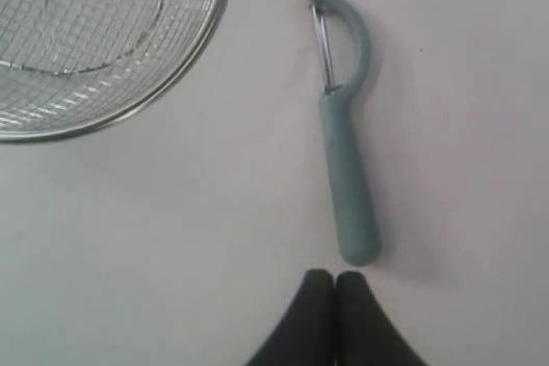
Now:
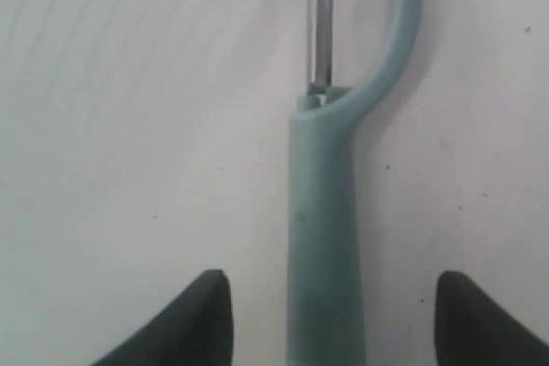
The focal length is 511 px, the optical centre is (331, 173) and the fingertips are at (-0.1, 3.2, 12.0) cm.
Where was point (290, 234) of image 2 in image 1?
[326, 156]
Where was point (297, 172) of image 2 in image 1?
[326, 126]
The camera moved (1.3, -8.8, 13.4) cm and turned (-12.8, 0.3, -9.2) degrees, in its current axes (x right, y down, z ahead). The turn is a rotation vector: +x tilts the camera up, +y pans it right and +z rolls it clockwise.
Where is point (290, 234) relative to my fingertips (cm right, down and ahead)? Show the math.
In image 1: (326, 156)
Lens distortion: small
Corrected for the turn = (326, 156) rotated by (12.8, -0.3, 9.2) degrees = (335, 39)
Parallax in y = 39 - 234 = -195 px
Pixels from centre = 39 - 173 = -134 px
Depth = (focal length × move down - pixels from centre × move ahead) / parallax = (511 × (-8.8) - (-134) × 13.4) / (-195) = (-4496.8 - (-1795.6)) / (-195) = -2701.2 / (-195) = 13.9 cm
Right of the camera = (x - centre x) × depth / focal length = (290 - 331) × 13.9 / 511 = -1.1 cm
Down from the camera = (y - centre y) × depth / focal length = (234 - 173) × 13.9 / 511 = 1.7 cm
From the fingertips = (right, down, depth) - fingertips = (-1.1, 1.7, 13.9) - (-0.1, 3.2, 12.0) = (-1.0, -1.5, 1.9) cm
Between the fingers? no
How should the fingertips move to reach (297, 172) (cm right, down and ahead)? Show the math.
In image 1: (326, 126)
Lens distortion: small
Corrected for the turn = (326, 126) rotated by (12.8, -0.3, 9.2) degrees = (340, 7)
Parallax in y = 7 - 172 = -165 px
Pixels from centre = 7 - 173 = -166 px
Depth = (focal length × move down - pixels from centre × move ahead) / parallax = (511 × (-8.8) - (-166) × 13.4) / (-165) = (-4496.8 - (-2224.4)) / (-165) = -2272.4 / (-165) = 13.8 cm
Right of the camera = (x - centre x) × depth / focal length = (297 - 331) × 13.8 / 511 = -0.9 cm
Down from the camera = (y - centre y) × depth / focal length = (172 - 173) × 13.8 / 511 = 0.0 cm
From the fingertips = (right, down, depth) - fingertips = (-0.9, 0.0, 13.8) - (-0.1, 3.2, 12.0) = (-0.8, -3.2, 1.8) cm
Between the fingers? no
